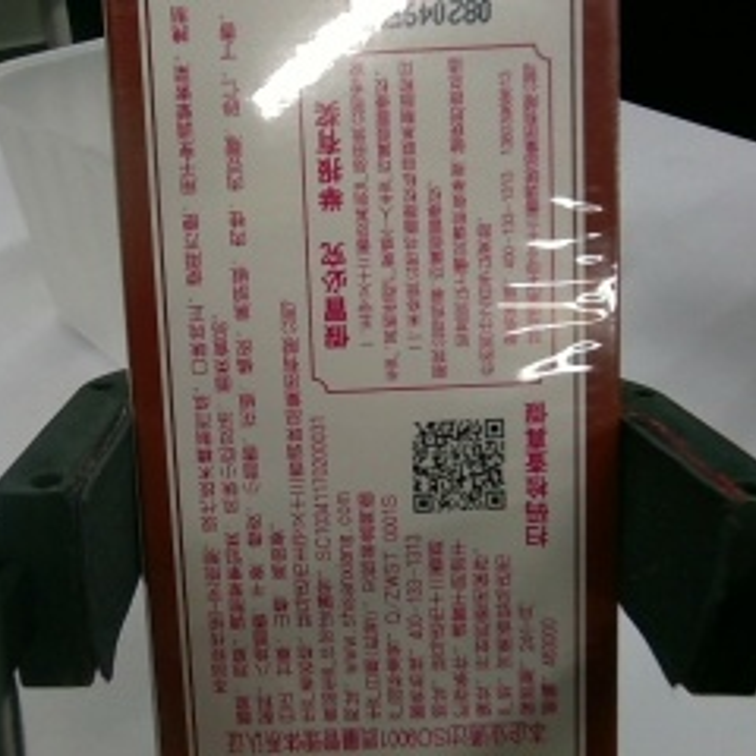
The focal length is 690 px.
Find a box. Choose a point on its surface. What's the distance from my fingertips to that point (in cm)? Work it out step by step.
Where the fingertips would meet: at (354, 423), depth ≈ 11.4 cm
Box: at (366, 140), depth ≈ 7.1 cm
Ahead = object depth - fingertip depth = 7.1 - 11.4 = -4.3 cm
Right of the fingertips ≈ -0.2 cm
Down from the fingertips ≈ -3.2 cm
Total distance = √(ahead² + right² + down²) = √((-4.3)² + (-0.2)² + (-3.2)²) = 5.4 cm
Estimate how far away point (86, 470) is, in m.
0.067
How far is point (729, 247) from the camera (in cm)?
35.8
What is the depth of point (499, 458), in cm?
7.3
